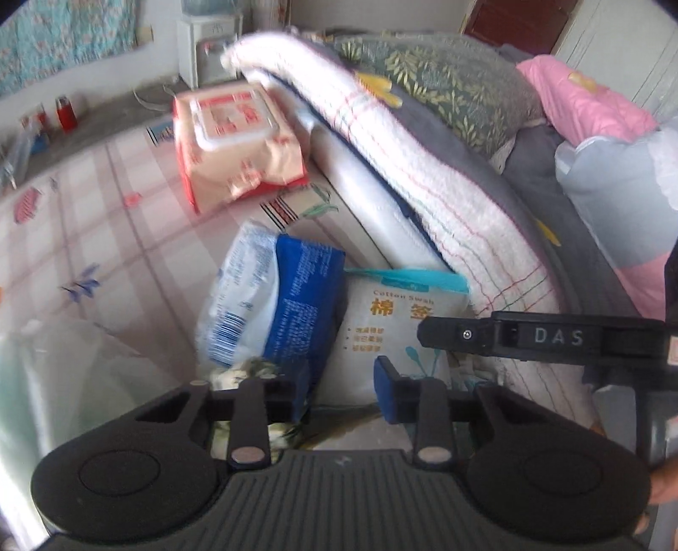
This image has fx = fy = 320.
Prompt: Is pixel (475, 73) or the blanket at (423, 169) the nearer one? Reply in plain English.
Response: Between the blanket at (423, 169) and pixel (475, 73), the nearer to the camera turns out to be the blanket at (423, 169).

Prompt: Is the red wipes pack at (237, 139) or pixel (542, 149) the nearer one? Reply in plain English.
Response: Between pixel (542, 149) and the red wipes pack at (237, 139), the nearer to the camera turns out to be the red wipes pack at (237, 139).

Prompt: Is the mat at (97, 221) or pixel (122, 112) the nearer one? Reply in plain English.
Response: Between pixel (122, 112) and the mat at (97, 221), the nearer to the camera turns out to be the mat at (97, 221).

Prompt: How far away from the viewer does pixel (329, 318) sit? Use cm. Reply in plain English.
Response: The z-distance from the camera to pixel (329, 318) is 21.3 centimetres.

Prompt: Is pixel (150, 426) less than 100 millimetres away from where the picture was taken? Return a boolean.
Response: true

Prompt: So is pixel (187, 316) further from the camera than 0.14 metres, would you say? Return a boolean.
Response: true

